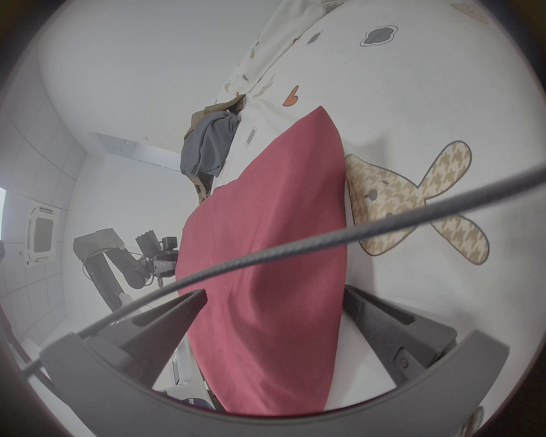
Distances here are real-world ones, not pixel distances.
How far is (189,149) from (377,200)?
1.922 ft

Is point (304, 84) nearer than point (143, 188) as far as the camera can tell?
Yes

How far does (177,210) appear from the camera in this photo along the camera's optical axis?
8.843ft

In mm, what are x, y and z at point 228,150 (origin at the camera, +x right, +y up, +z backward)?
(-139, 219, -437)

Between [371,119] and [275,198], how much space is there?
0.089m

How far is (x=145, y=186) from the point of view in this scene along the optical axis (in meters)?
2.358

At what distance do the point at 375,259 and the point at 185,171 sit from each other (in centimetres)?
61.4

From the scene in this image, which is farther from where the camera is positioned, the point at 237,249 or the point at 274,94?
the point at 274,94

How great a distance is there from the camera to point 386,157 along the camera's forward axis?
6.7 cm

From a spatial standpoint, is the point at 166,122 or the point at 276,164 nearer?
the point at 276,164

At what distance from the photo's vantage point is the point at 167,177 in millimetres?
2718

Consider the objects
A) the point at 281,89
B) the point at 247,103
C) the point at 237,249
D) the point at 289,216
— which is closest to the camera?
the point at 289,216

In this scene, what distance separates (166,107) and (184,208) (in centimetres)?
217.0

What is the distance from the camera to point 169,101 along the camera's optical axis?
0.906m

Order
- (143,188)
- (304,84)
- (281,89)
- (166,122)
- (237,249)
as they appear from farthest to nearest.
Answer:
1. (143,188)
2. (166,122)
3. (281,89)
4. (304,84)
5. (237,249)

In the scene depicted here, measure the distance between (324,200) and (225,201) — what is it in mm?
68

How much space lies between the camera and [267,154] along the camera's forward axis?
2.95 inches

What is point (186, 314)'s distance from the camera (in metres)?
0.067

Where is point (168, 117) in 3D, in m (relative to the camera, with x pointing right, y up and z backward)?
(-1.038, 1.021, -1.107)

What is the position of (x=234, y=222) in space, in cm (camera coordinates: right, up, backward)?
(-2.3, -0.2, -8.8)

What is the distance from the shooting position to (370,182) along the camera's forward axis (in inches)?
2.84

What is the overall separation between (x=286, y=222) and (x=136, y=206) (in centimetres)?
330.8

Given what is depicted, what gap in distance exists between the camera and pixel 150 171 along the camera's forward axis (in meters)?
2.494
